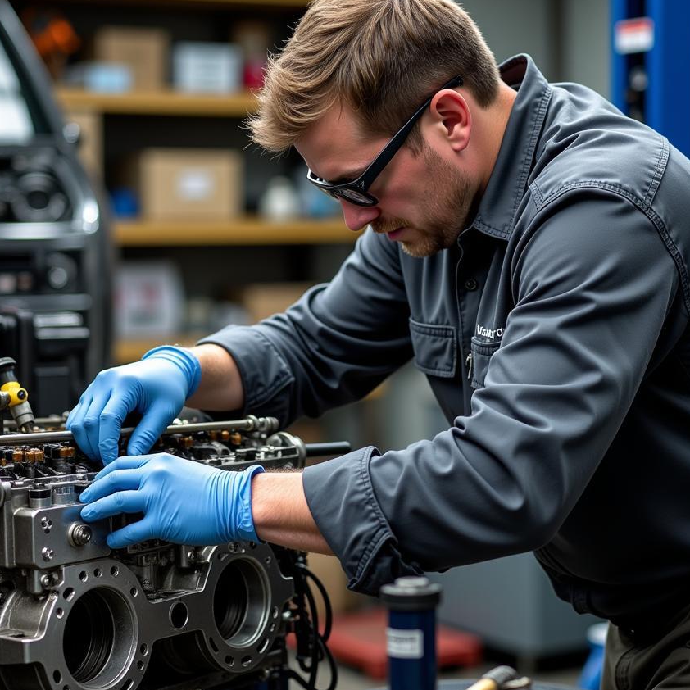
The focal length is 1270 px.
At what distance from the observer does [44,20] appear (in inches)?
185

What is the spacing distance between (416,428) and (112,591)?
3400 millimetres

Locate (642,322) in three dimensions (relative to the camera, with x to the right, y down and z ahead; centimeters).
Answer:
(34, -3, 144)

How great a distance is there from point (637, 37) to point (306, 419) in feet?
7.64

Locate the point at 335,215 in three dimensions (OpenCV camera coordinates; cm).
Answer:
(-4, -53, 514)

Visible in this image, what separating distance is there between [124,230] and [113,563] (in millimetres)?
3232

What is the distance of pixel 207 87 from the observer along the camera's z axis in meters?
4.95

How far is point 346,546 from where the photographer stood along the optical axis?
4.64 feet

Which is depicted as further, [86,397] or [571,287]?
[86,397]

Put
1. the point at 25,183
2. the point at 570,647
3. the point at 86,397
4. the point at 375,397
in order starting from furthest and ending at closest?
the point at 375,397 → the point at 570,647 → the point at 25,183 → the point at 86,397

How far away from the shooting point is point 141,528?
4.79ft

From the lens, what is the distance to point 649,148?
1560mm

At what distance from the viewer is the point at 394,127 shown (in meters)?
1.64

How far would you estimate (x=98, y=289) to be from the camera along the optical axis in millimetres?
3164

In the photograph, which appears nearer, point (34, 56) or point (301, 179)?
point (34, 56)

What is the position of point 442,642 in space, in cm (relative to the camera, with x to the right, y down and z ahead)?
(33, 100, 427)

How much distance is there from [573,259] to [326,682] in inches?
120

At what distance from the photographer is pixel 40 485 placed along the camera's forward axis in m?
1.46

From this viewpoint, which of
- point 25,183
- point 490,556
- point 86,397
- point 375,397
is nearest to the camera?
point 490,556

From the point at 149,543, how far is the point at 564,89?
0.87m

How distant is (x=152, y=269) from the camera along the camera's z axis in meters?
4.96

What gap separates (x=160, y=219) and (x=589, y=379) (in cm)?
351

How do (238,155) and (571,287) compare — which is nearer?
(571,287)
